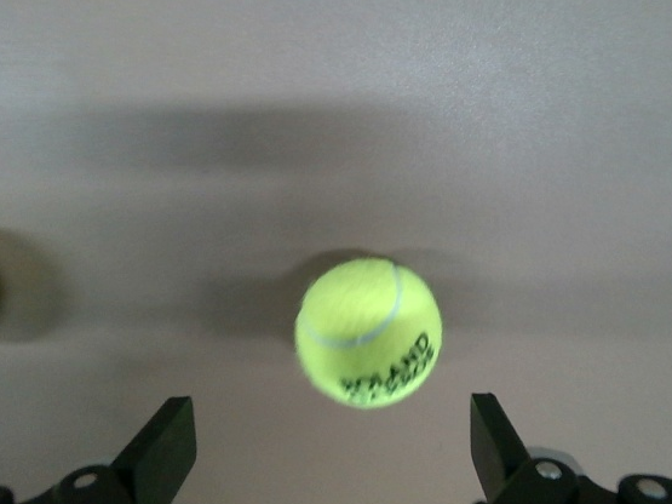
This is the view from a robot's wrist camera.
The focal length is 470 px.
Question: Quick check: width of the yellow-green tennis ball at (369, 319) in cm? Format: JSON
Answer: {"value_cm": 6.4}

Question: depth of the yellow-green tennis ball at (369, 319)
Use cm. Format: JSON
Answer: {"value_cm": 19.1}

